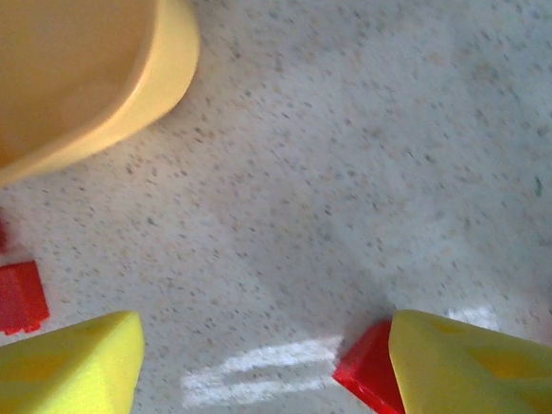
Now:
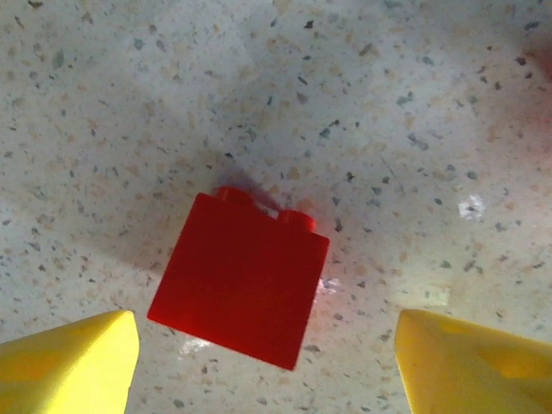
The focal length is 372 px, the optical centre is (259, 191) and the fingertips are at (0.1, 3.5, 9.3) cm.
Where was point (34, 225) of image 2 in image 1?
[272, 304]
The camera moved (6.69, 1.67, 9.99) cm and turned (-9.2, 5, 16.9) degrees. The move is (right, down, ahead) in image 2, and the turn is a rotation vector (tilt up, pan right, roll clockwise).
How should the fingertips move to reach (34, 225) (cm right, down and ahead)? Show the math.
Same point in image 1: (272, 304)
Lens distortion: small
Corrected for the turn = (272, 304) rotated by (9.2, -5, -16.9) degrees = (263, 238)
Disparity in x = 263 - 34 = 229 px
Pixels from centre = 263 - 259 = 4 px
Depth = (focal length * move right - pixels from centre * move ahead) / disparity = (372 * 6.69 - 4 * 9.99) / 229 = (2488.68 - 39.96) / 229 = 2448.72 / 229 = 10.7 cm
Right of the camera = (x - centre x) * depth / focal length = (34 - 259) * 10.7 / 372 = -6.5 cm
Down from the camera = (y - centre y) * depth / focal length = (225 - 191) * 10.7 / 372 = 1.0 cm
From the fingertips = (right, down, depth) - fingertips = (-6.5, 1.0, 10.7) - (0.1, 3.5, 9.3) = (-6.6, -2.5, 1.4) cm
Would closing now pinch that exact spot? no
